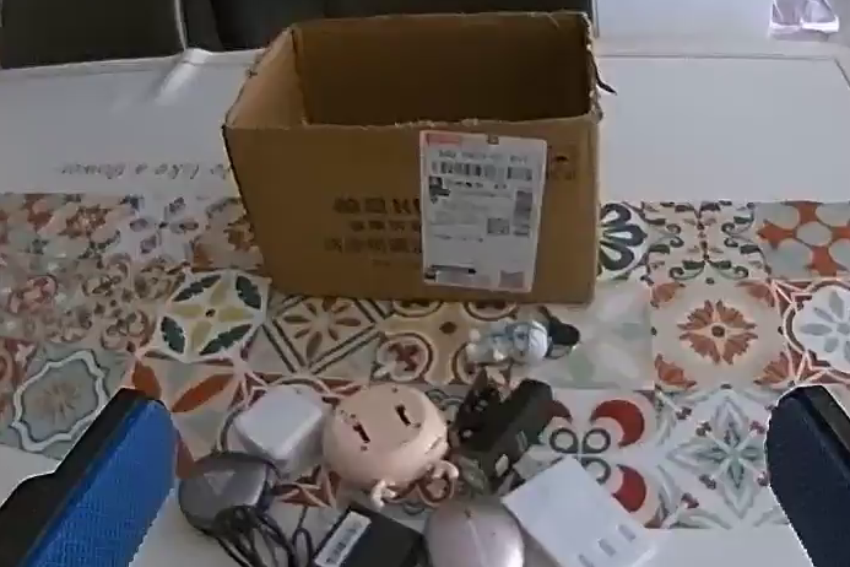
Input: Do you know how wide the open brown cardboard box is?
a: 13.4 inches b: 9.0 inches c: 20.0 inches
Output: b
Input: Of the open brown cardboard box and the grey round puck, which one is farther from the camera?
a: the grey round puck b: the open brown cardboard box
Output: b
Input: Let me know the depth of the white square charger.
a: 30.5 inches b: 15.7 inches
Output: b
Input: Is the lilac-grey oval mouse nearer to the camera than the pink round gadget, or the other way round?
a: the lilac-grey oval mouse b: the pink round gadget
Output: a
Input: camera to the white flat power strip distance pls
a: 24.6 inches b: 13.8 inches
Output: b
